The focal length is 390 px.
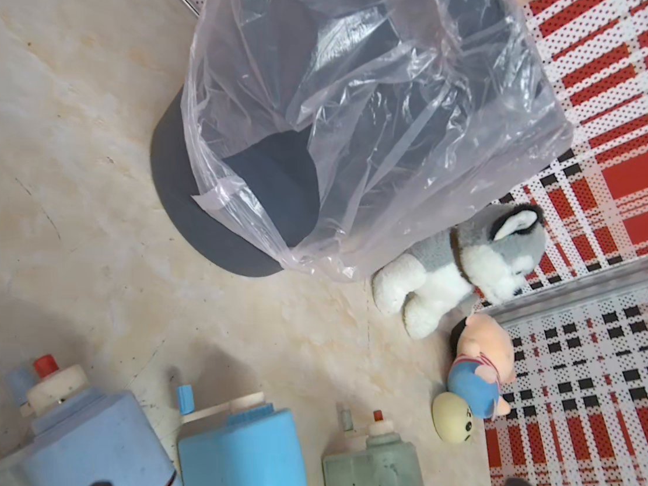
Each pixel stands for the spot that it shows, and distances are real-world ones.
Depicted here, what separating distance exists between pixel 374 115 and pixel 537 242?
1.273 feet

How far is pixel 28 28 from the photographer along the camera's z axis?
12.63 inches

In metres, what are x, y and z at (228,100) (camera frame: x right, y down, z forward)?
(-0.056, -0.078, 0.236)

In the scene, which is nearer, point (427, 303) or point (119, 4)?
point (119, 4)

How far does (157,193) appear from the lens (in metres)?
0.35

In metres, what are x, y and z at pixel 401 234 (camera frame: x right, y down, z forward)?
(0.052, -0.004, 0.272)

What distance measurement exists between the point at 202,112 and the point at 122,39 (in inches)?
8.52

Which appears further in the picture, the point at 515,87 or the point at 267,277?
the point at 267,277

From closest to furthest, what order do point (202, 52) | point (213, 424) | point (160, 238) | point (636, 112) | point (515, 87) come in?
point (515, 87), point (202, 52), point (213, 424), point (160, 238), point (636, 112)

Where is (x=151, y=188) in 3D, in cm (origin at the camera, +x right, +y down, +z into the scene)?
(-15.6, -4.5, 35.3)

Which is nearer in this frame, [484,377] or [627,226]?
[484,377]

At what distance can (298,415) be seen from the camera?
38.4 cm

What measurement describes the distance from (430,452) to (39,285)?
20.18 inches

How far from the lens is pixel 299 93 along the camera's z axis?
0.21 meters

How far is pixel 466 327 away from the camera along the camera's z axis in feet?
2.24

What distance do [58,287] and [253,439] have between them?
0.17 metres

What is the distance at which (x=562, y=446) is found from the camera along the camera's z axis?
68.9 cm

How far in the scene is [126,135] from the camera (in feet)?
1.16

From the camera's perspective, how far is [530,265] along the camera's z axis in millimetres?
521

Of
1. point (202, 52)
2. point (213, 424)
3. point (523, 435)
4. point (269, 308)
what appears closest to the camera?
point (202, 52)

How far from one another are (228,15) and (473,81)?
138 millimetres

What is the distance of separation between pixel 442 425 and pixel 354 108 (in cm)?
50.2

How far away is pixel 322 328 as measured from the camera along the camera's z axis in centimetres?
46.2
